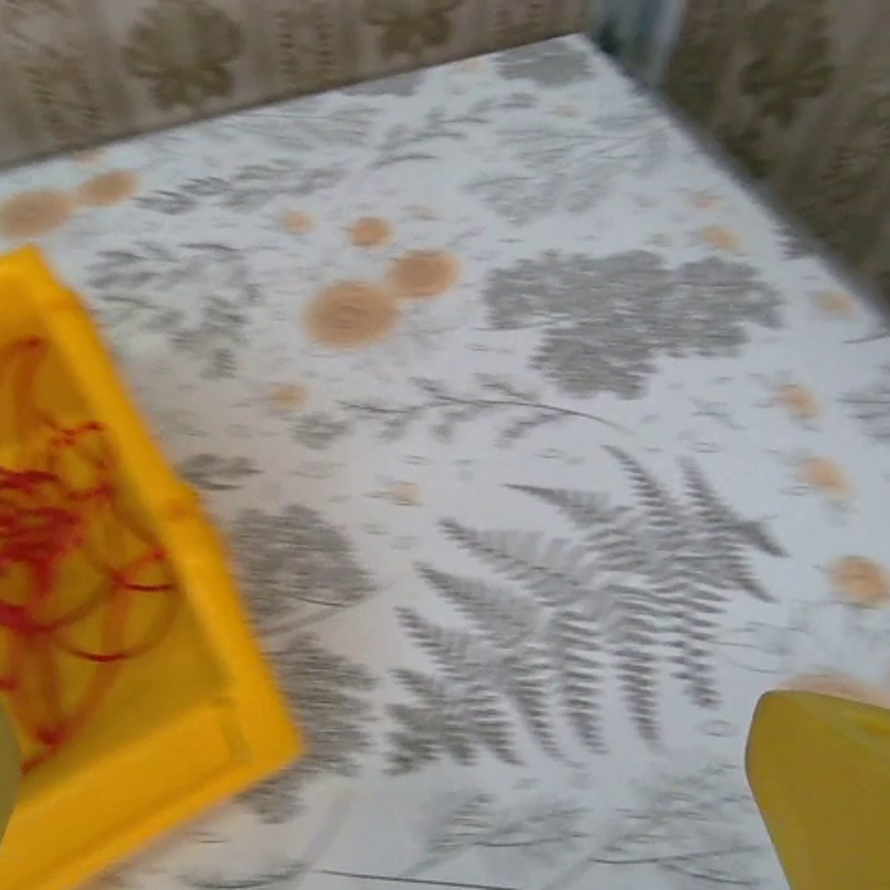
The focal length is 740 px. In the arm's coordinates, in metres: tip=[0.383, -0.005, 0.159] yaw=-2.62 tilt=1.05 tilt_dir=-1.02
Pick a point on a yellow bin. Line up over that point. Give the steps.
Yellow bin: pixel (185, 725)
Where the gripper would land: (408, 862)
Gap right in the picture ~ -0.056 m
Gap up in the picture ~ 0.027 m
Picture right, in the arm's axes = (cos(yaw), sin(yaw)) = (cos(-2.62), sin(-2.62)) = (-0.867, -0.498)
Picture up, in the arm's axes = (-sin(yaw), cos(yaw)) = (0.498, -0.867)
Move = gap right * picture right + gap up * picture up = -0.056 * (-0.867, -0.498) + 0.027 * (0.498, -0.867) = (0.062, 0.004) m
Target = tip + move = (0.383, -0.005) + (0.062, 0.004) = (0.445, -0.001) m
Length of the move = sqrt(0.062**2 + 0.004**2) = 0.062 m
Lined up already (within 0.02 m)? 0.062 >= 0.02, so no
